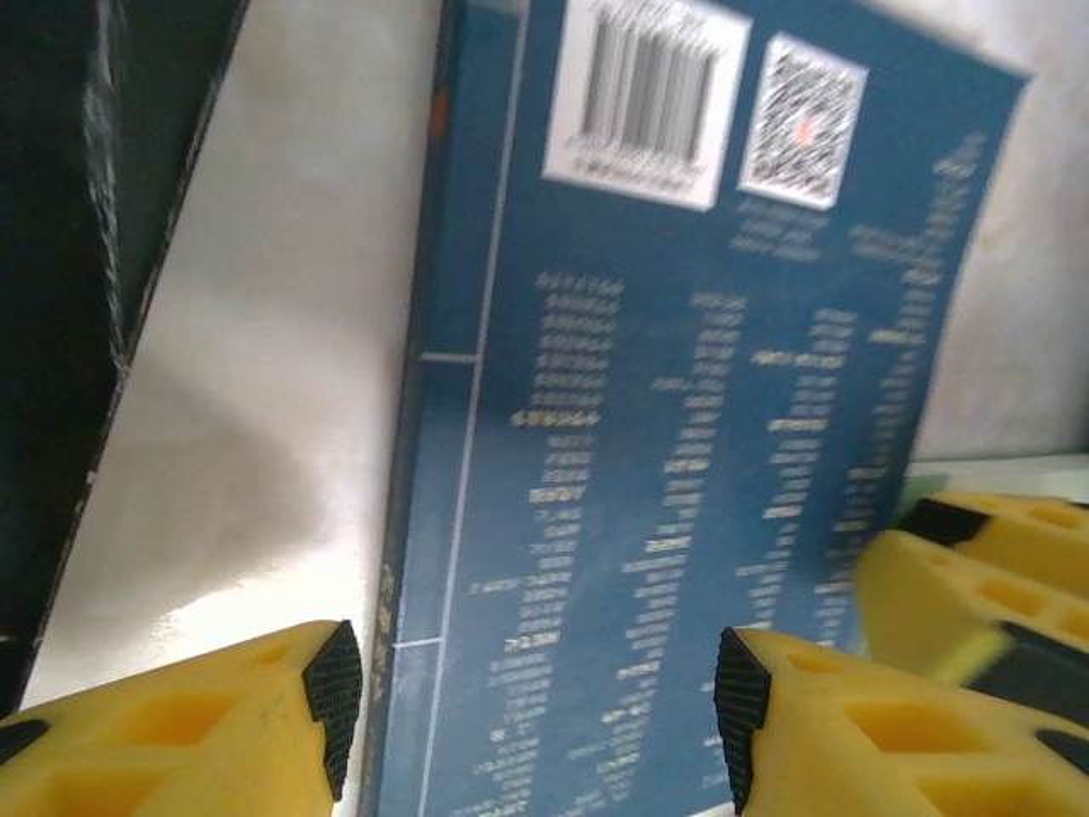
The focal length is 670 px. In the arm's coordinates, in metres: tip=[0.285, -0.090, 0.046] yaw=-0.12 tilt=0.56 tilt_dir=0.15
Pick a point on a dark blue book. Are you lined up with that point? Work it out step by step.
Dark blue book: pixel (715, 426)
Spot straight below the gripper: (466, 580)
Error right in the picture: about 0.053 m
Error up in the picture: about 0.018 m
Picture right, in the arm's axes = (cos(yaw), sin(yaw)) = (cos(-0.12), sin(-0.12)) = (0.993, -0.120)
Picture up, in the arm's axes = (-sin(yaw), cos(yaw)) = (0.120, 0.993)
Move = error right * picture right + error up * picture up = 0.053 * (0.993, -0.120) + 0.018 * (0.120, 0.993) = (0.055, 0.012) m
New position = tip + move = (0.285, -0.090) + (0.055, 0.012) = (0.340, -0.078) m
Length of the move = sqrt(0.055^2 + 0.012^2) = 0.056 m
Lined up (within 0.02 m)? 0.056 >= 0.02, so no
